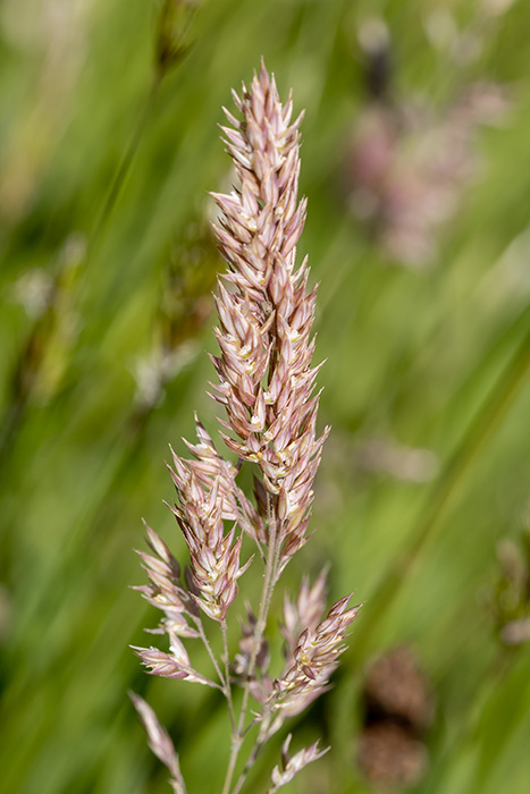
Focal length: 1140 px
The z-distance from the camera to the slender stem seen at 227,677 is 14 centimetres.
